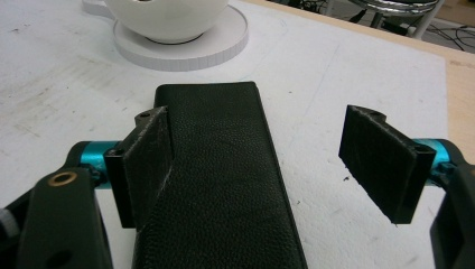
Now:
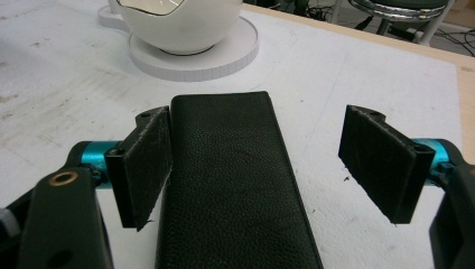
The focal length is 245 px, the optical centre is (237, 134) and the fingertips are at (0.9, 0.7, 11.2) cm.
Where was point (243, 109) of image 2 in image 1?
[230, 99]
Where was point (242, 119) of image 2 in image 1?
[228, 109]
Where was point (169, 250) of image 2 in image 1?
[148, 242]
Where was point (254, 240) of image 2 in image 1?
[236, 232]
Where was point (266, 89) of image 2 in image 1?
[254, 79]
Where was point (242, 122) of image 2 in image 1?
[228, 112]
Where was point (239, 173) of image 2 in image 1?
[222, 164]
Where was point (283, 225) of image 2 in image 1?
[266, 217]
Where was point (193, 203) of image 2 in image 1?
[174, 194]
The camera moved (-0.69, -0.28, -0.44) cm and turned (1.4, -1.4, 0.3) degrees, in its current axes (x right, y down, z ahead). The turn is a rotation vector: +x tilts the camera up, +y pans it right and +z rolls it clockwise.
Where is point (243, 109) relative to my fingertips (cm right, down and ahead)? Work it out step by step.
Match in image 1: (230, 99)
Lens distortion: small
Without the rotation = (230, 99) rotated by (-1.4, 1.4, -0.3) degrees = (236, 105)
Parallax in x = 236 - 243 = -7 px, too small to triangulate
Depth by eye: about 21.6 cm
Right of the camera = (x - centre x) * depth / focal length = (243 - 237) * 21.6 / 245 = 0.5 cm
Down from the camera = (y - centre y) * depth / focal length = (109 - 134) * 21.6 / 245 = -2.2 cm
Offset = (right, down, depth) - fingertips = (0.5, -2.2, 21.6) - (0.9, 0.7, 11.2) = (-0.4, -2.9, 10.4) cm
Between the fingers? no
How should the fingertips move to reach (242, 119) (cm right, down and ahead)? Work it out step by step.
Match in image 1: (228, 109)
Lens distortion: small
Without the rotation = (228, 109) rotated by (-1.4, 1.4, -0.3) degrees = (234, 115)
Parallax in x = 234 - 242 = -8 px, too small to triangulate
Depth by eye: about 20.8 cm
Right of the camera = (x - centre x) * depth / focal length = (242 - 237) * 20.8 / 245 = 0.4 cm
Down from the camera = (y - centre y) * depth / focal length = (119 - 134) * 20.8 / 245 = -1.3 cm
Offset = (right, down, depth) - fingertips = (0.4, -1.3, 20.8) - (0.9, 0.7, 11.2) = (-0.5, -2.0, 9.6) cm
Between the fingers? no
